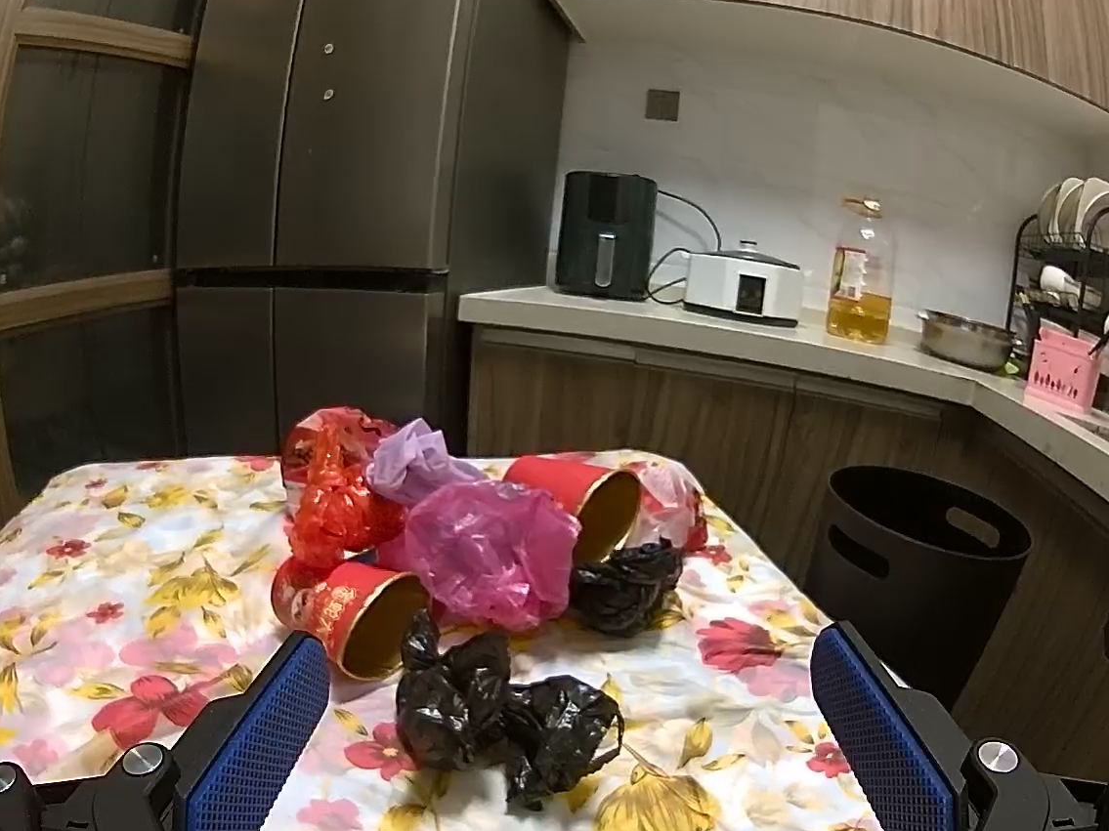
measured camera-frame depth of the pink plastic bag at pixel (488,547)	35.0 cm
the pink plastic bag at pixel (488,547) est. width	10.2 cm
